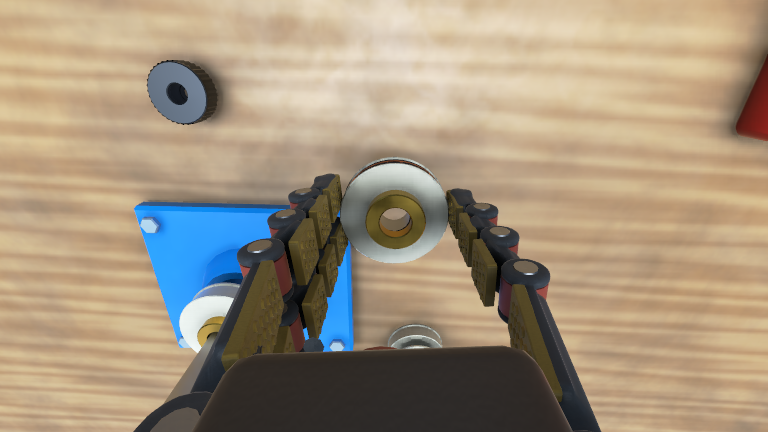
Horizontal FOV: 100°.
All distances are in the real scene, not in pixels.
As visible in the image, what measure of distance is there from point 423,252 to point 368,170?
0.188 feet

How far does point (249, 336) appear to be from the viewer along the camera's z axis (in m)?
0.073

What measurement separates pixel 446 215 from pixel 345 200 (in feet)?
0.182

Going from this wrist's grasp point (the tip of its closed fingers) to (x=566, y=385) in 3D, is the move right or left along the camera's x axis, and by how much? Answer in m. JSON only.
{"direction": "right", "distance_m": 0.033}

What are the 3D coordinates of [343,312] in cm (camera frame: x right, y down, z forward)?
(-3.6, 8.6, 29.1)

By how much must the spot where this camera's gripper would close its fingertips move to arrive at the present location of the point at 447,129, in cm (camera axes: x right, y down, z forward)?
(4.1, -6.6, 6.8)

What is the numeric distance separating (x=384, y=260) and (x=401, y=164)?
0.058 meters

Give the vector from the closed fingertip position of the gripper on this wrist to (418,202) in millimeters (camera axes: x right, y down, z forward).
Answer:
(12, -10, 0)

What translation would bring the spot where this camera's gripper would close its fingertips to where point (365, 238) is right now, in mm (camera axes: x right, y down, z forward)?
(-16, 10, 15)

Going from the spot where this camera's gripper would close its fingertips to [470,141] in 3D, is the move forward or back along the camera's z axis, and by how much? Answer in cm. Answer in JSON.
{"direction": "forward", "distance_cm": 7.1}

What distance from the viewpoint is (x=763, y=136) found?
213 mm

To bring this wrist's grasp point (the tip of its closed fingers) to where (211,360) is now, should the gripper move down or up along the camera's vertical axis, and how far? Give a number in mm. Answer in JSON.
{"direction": "down", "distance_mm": 27}

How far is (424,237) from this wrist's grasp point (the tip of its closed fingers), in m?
0.024

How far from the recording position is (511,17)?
0.679 feet

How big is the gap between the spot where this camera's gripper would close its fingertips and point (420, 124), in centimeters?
9.9

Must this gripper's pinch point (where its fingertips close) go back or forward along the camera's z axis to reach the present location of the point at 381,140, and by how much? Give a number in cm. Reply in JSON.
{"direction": "forward", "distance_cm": 7.2}

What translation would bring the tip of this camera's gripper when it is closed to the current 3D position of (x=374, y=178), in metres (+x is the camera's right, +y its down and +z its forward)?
(-0.011, -0.023, 0.001)

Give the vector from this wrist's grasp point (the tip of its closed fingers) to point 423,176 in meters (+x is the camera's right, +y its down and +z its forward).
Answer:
(0.015, -0.024, 0.000)

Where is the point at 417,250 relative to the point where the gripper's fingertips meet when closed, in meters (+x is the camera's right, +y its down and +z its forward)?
(0.014, 0.017, 0.018)

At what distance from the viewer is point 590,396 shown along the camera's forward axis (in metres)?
0.349
